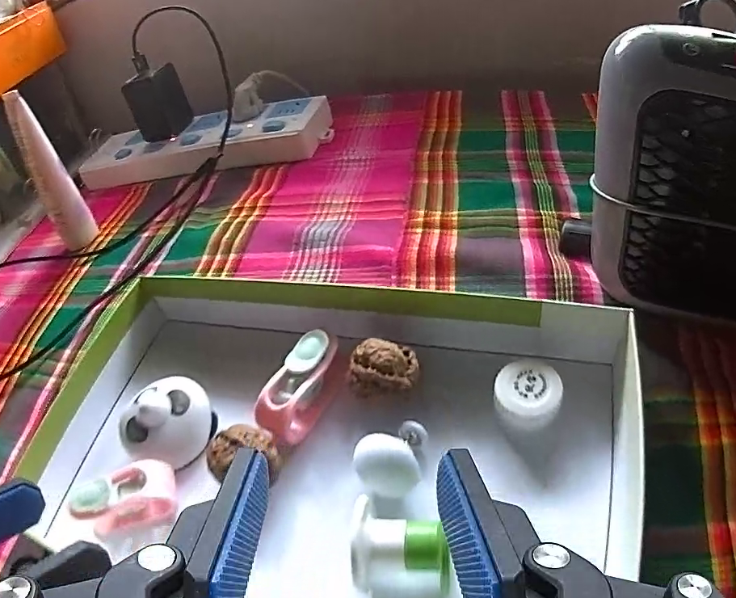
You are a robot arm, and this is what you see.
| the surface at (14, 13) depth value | 37 centimetres |
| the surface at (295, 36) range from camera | 47 centimetres |
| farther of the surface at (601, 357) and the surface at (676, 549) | The surface at (601, 357) |
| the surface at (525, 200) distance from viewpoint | 30 centimetres |
